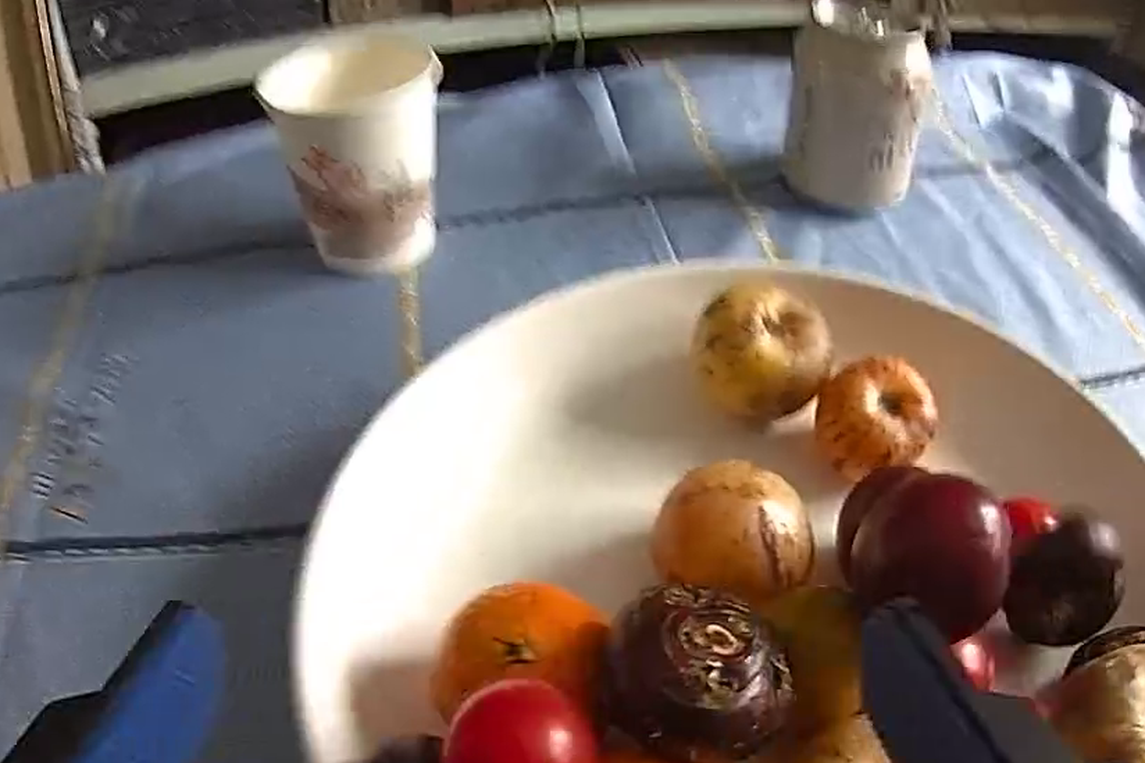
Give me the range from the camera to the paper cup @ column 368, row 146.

~12.3 inches

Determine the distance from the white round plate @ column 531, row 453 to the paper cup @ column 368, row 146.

~5.4 inches

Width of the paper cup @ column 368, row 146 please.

~2.4 inches

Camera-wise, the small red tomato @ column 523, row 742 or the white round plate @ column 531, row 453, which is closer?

the small red tomato

